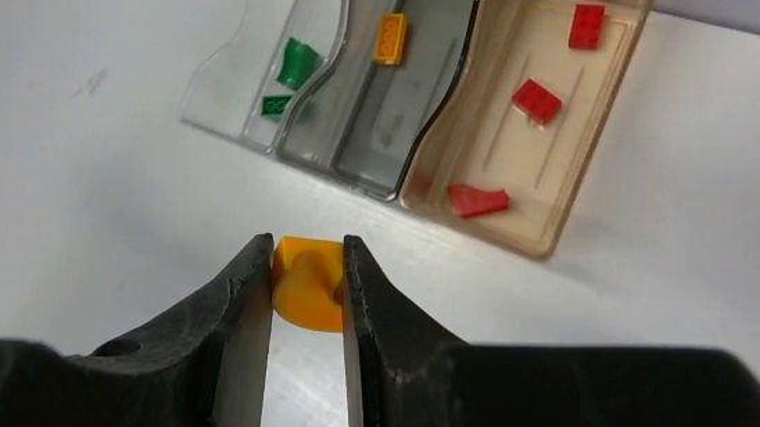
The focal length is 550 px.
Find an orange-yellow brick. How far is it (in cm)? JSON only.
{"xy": [305, 289], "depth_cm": 13.1}
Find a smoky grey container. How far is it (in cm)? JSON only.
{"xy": [420, 74], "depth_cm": 36.0}
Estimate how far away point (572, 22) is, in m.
0.327
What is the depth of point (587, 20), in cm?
31.5
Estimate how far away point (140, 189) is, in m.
0.441
